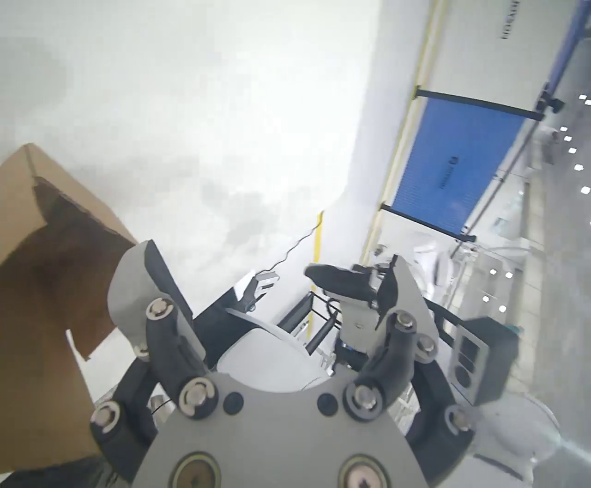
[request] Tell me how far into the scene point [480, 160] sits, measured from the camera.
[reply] From the viewpoint of this photo, point [480, 160] is 2164 mm away.
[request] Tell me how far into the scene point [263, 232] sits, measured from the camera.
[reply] From the viewpoint of this photo, point [263, 232] is 428 mm away.
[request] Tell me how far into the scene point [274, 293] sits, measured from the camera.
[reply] From the viewpoint of this photo, point [274, 293] is 1986 mm away.
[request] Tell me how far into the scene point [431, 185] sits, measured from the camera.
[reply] From the viewpoint of this photo, point [431, 185] is 2628 mm away.
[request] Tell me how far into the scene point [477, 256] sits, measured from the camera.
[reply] From the viewpoint of this photo, point [477, 256] is 4316 mm away.
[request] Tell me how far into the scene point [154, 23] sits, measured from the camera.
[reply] From the viewpoint of this photo, point [154, 23] is 162 mm away.
